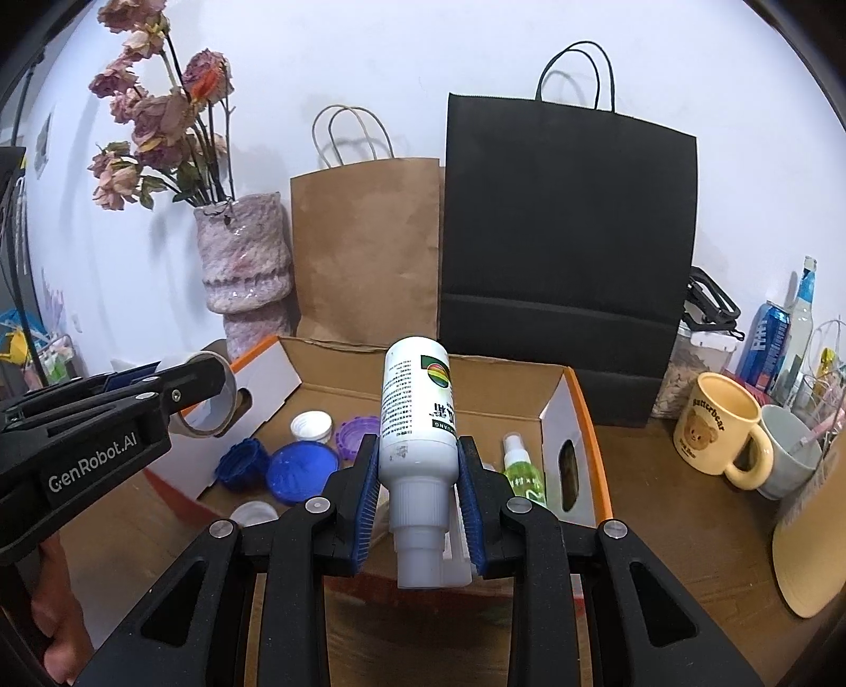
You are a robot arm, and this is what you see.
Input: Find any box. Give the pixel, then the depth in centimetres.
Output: <576, 421>, 23.2 centimetres
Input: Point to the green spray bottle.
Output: <522, 470>
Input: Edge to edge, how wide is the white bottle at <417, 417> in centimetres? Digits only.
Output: 2.5
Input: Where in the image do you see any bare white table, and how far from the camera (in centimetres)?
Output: not visible
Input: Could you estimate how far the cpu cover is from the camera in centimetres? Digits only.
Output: cpu cover not found
